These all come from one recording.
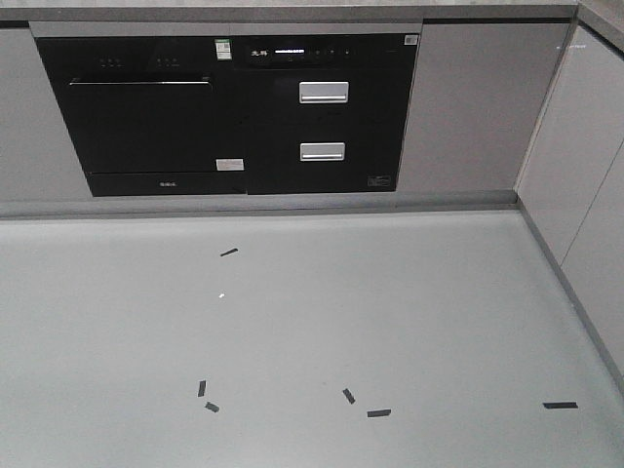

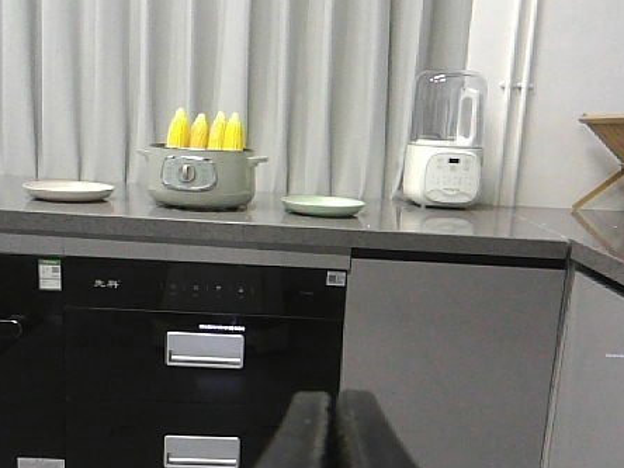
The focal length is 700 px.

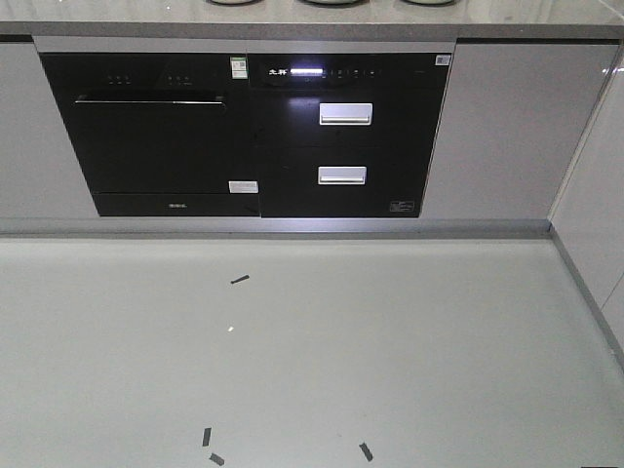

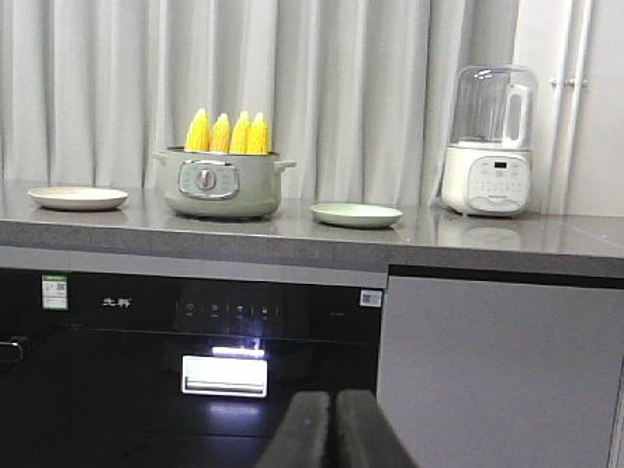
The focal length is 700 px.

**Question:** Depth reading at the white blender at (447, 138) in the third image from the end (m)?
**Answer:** About 1.92 metres

